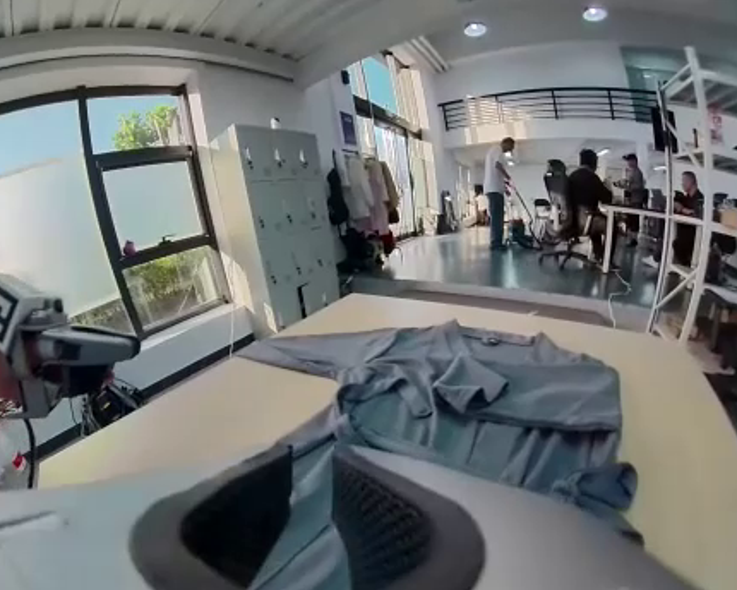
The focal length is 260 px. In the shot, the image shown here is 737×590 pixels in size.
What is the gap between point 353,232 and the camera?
3206 mm

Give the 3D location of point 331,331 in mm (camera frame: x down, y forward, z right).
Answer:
(95, 656, -93)

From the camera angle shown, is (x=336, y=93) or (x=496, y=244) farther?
(x=496, y=244)

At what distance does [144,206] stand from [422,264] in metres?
3.153

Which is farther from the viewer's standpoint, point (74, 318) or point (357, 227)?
point (357, 227)

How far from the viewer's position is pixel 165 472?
23.4 cm

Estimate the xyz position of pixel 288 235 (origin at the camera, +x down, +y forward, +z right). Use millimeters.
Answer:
(-510, 2084, -655)

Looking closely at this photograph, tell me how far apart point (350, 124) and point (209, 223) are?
2.546 metres

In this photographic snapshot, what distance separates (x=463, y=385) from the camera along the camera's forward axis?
0.402 meters

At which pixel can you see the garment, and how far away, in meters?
(496, 397), 0.367 meters

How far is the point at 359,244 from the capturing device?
325.8cm

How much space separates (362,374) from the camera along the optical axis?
442mm

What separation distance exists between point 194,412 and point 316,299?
209.1cm

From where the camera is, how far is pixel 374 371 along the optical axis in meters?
0.456

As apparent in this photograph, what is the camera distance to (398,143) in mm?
5331

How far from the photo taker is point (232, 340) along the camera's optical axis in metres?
2.083

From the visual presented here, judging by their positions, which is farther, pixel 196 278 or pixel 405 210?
pixel 405 210

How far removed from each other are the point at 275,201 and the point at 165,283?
1.229 m
